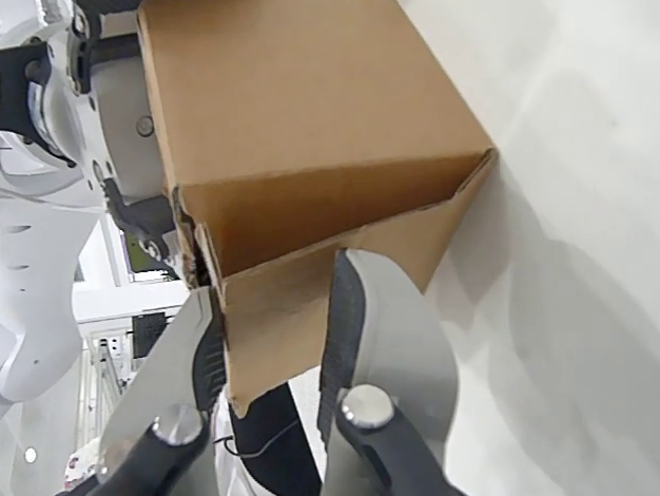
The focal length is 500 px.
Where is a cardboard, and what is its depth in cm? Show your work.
Position in the image: (312, 130)
Endpoints: (175, 209), (489, 140)
Apparent size = √((489 - 175)² + (209 - 140)²) = 321 px
Actual size ≈ 7.9 cm
Distance from the camera = focal length × actual size / apparent size = 500 × 7.9 / 321 = 12.3 cm
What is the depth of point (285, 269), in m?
0.115
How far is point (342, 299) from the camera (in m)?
0.105
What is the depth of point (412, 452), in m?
0.077
